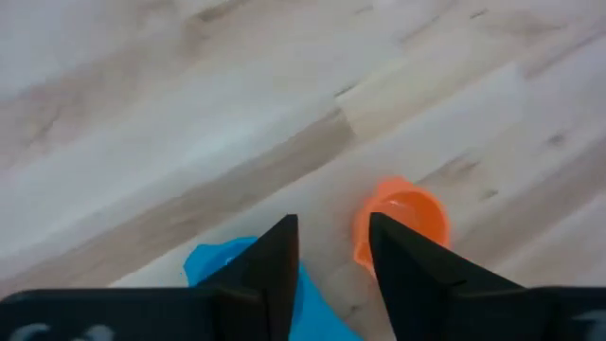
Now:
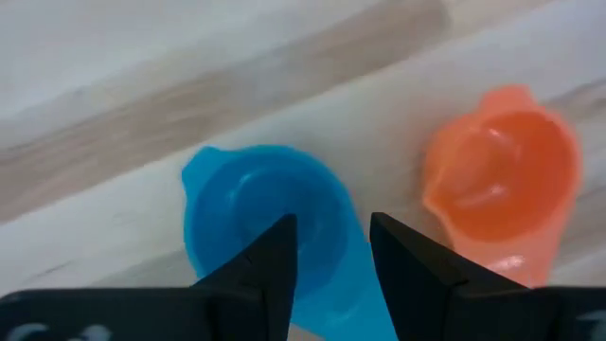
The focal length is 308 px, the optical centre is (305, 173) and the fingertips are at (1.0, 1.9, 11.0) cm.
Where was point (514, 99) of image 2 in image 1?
[396, 184]
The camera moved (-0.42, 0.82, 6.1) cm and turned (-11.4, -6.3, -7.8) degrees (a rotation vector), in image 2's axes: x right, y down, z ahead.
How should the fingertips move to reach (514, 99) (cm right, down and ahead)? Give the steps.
Match in image 1: (396, 184)
Lens distortion: small
Without the rotation = (396, 184) rotated by (11.4, 6.3, 7.8) degrees = (437, 137)
Parallax in x = 437 - 514 = -77 px
Pixels from centre = 437 - 305 = 132 px
Depth = (focal length * move right - pixels from centre * move ahead) / parallax = (308 * (-0.42) - 132 * 6.1) / (-77) = (-129.36 - 805.2) / (-77) = -934.56 / (-77) = 12.1 cm
Right of the camera = (x - centre x) * depth / focal length = (514 - 305) * 12.1 / 308 = 8.2 cm
Down from the camera = (y - centre y) * depth / focal length = (99 - 173) * 12.1 / 308 = -2.9 cm
Offset = (right, down, depth) - fingertips = (8.2, -2.9, 12.1) - (1.0, 1.9, 11.0) = (7.2, -4.8, 1.1) cm
Would the fingertips close on that exact spot? no
